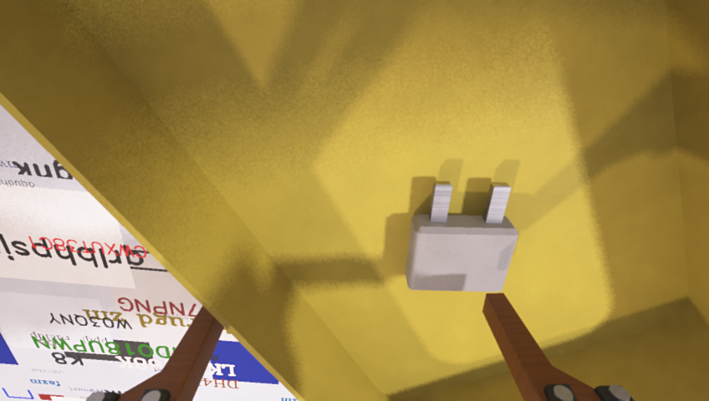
Q: Give me the depth of the plug at pixel (x=461, y=245).
(A) 3.4 cm
(B) 6.7 cm
(C) 1.7 cm
(D) 13.4 cm
A: D
Q: Work out whether the spot at pixel (x=645, y=236) or the spot at pixel (x=202, y=77) is the more distant one.
(A) the spot at pixel (x=202, y=77)
(B) the spot at pixel (x=645, y=236)
A: B
Q: From the plug at pixel (x=461, y=245), how far is the tray at pixel (x=354, y=145)?
(A) 3.9 cm
(B) 5.8 cm
(C) 1.8 cm
(D) 2.7 cm
A: B
